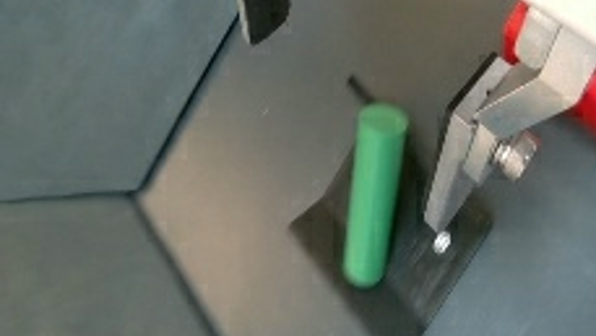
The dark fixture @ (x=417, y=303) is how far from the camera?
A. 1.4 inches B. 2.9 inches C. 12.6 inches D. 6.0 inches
C
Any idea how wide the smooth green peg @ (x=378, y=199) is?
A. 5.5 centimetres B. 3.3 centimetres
B
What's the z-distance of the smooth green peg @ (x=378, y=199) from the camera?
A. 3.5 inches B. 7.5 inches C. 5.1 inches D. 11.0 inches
D
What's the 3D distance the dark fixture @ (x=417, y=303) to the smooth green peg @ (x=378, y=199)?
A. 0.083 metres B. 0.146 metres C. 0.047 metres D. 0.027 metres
A
